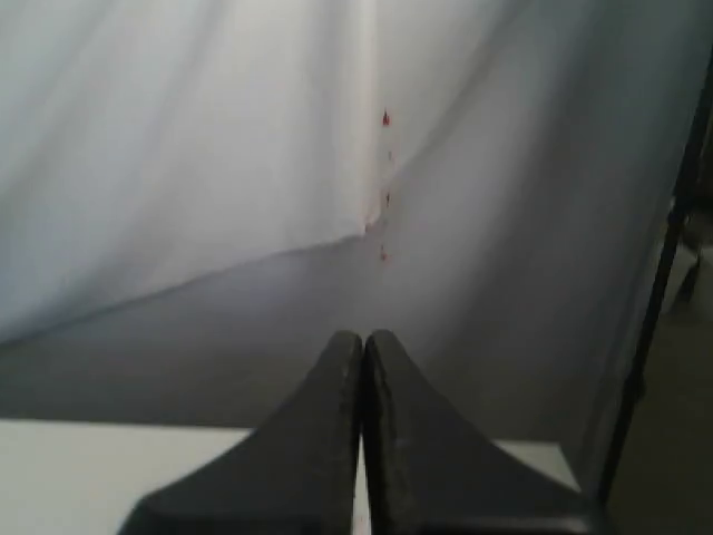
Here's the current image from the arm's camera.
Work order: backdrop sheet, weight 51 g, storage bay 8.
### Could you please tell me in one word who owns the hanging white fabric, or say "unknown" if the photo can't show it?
Unknown

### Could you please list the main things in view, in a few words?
Hanging sheets, white surface, dark pole, gripper fingers

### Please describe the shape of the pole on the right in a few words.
Long, thin and straight

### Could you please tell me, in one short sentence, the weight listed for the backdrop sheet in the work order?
The backdrop sheet's listed weight is 51 g.

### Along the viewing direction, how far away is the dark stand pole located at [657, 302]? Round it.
97 cm

